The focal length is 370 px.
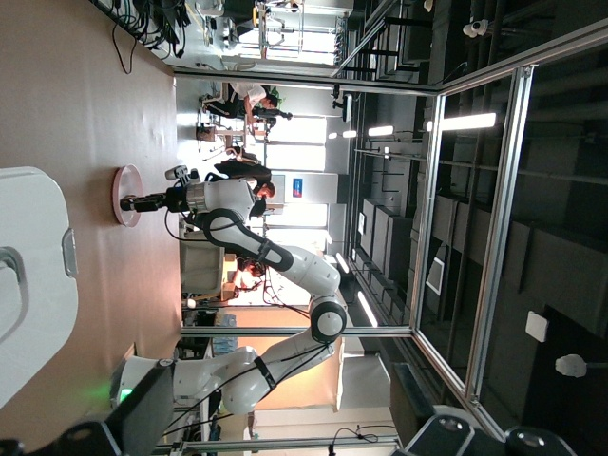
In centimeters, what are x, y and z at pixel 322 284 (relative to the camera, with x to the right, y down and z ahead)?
(4.1, 14.4, 101.5)

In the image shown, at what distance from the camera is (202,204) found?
0.933 meters

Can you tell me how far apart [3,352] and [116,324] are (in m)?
0.689

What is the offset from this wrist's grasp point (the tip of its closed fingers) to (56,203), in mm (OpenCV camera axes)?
(-303, -98, 291)

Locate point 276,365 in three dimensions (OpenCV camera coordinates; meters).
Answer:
(-0.085, 0.370, 1.019)

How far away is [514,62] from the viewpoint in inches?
43.92

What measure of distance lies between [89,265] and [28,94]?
1.289ft

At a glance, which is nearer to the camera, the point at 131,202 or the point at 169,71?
the point at 131,202

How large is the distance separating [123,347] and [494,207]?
4.056ft

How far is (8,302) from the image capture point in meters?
0.380

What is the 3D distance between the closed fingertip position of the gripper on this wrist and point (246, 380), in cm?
90.0

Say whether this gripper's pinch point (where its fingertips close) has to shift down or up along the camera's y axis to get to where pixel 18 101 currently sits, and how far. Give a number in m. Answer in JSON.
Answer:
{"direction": "up", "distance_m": 0.280}

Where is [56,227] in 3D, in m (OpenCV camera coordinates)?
(-0.314, -0.006, 0.456)

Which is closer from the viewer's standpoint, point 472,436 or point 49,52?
point 472,436

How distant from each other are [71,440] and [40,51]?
80.1 centimetres

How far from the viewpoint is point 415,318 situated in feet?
5.990

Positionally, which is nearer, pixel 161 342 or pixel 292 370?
pixel 292 370

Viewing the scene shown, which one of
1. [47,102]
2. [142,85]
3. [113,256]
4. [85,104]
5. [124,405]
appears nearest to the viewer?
[124,405]

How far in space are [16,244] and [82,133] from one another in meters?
0.522

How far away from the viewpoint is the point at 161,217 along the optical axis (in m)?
1.414

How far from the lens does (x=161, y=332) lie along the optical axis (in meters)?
1.442

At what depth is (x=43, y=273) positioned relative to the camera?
43.3 cm

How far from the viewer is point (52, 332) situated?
1.487ft

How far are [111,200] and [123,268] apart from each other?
0.684 ft

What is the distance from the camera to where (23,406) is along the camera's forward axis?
635 millimetres

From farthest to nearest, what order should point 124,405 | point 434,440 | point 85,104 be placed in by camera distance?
1. point 85,104
2. point 124,405
3. point 434,440

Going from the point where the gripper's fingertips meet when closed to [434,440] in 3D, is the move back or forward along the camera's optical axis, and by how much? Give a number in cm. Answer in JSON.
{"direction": "back", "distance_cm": 6.8}
